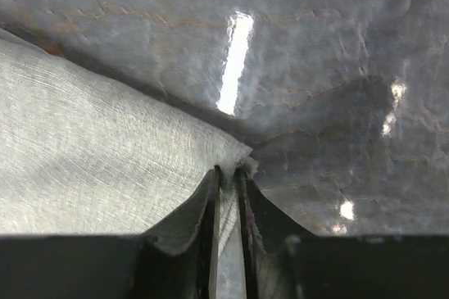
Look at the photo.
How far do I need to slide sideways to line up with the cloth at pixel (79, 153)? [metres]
Maybe 0.082 metres to the left.
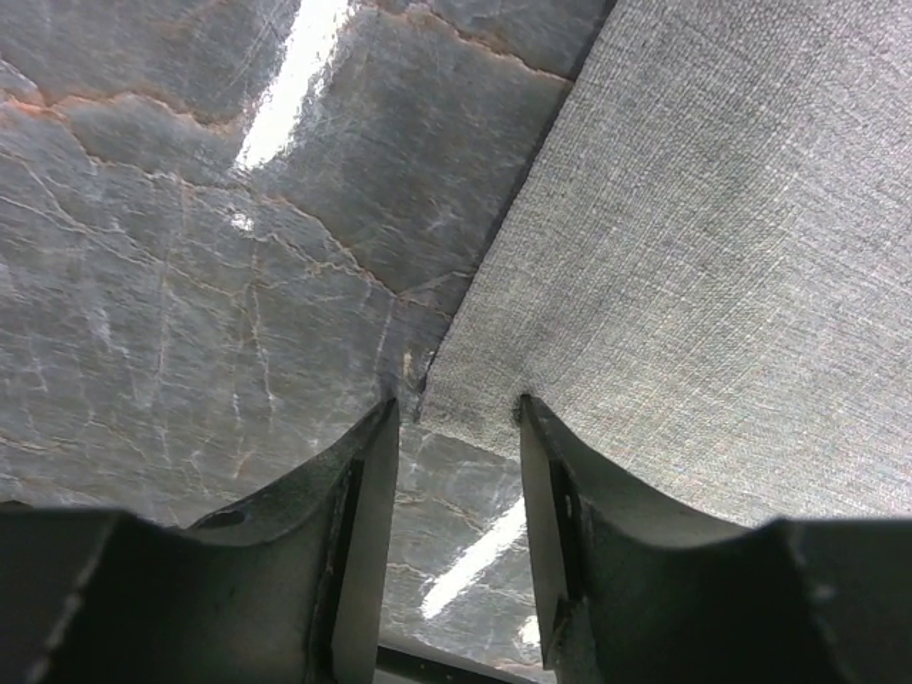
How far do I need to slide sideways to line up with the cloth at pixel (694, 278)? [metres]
Maybe 0.057 metres to the right.
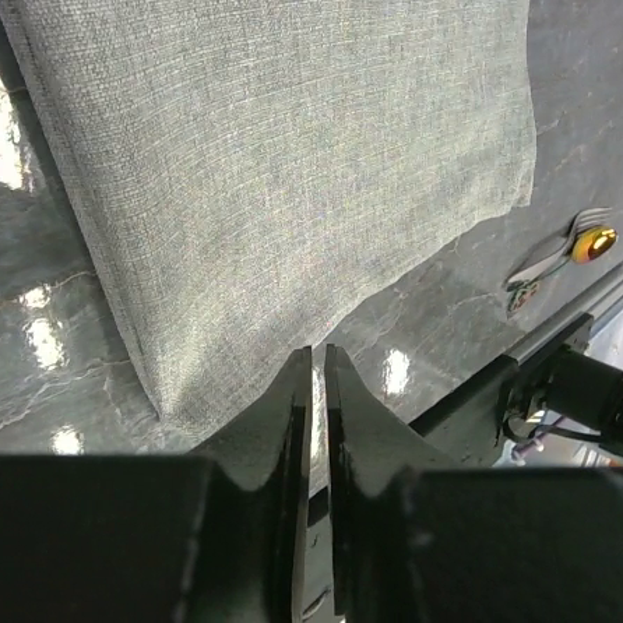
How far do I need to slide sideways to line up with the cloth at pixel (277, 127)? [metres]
Maybe 0.014 metres to the left.
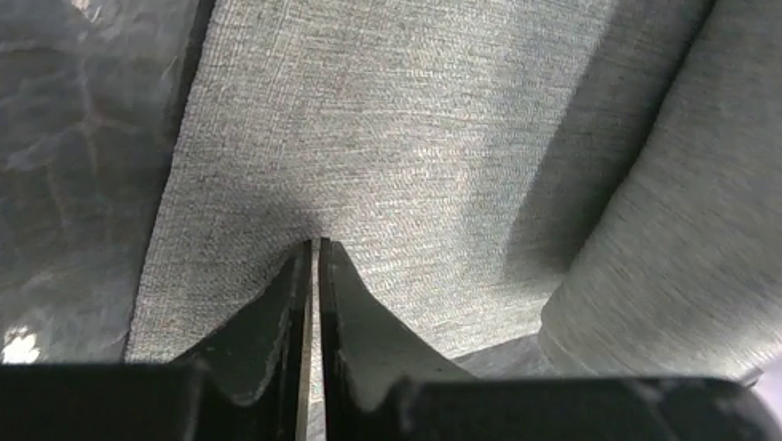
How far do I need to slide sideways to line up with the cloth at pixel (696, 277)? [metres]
Maybe 0.109 metres to the right.
